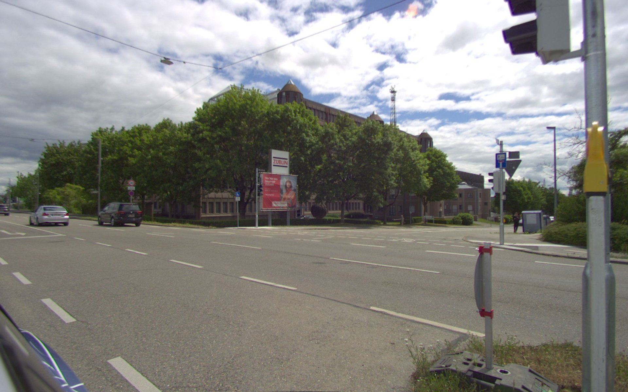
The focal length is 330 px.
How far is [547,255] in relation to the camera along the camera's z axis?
10417 millimetres

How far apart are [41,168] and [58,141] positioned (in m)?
8.05

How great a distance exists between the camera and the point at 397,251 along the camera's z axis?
10.9 m

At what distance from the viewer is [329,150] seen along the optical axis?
32.6 m

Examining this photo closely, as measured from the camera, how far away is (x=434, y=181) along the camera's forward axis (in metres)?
45.0

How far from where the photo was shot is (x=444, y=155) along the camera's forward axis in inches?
1829

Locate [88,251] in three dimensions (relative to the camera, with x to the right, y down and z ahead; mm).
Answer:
(-6882, 1725, 10181)

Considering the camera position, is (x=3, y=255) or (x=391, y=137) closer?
(x=3, y=255)

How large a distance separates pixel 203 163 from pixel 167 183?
903cm

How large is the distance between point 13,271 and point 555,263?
12889mm

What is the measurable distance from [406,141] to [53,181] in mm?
69610

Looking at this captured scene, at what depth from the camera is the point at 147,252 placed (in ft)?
33.0

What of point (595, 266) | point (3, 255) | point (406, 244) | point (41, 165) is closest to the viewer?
point (595, 266)

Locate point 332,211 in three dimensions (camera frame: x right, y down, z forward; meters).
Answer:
(4.95, 3.52, 70.06)

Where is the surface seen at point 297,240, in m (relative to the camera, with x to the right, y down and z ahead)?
(-0.52, 1.94, 14.13)

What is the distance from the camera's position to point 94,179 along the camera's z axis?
1771 inches

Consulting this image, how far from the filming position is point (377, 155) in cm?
3071

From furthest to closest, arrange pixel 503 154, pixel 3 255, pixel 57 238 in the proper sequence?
pixel 57 238 > pixel 503 154 > pixel 3 255

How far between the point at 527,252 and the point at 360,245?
562cm

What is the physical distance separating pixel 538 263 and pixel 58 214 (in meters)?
25.7

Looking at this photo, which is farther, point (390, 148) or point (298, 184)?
point (298, 184)

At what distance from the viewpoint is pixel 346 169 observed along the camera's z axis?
3002cm

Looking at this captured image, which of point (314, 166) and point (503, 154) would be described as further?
point (314, 166)
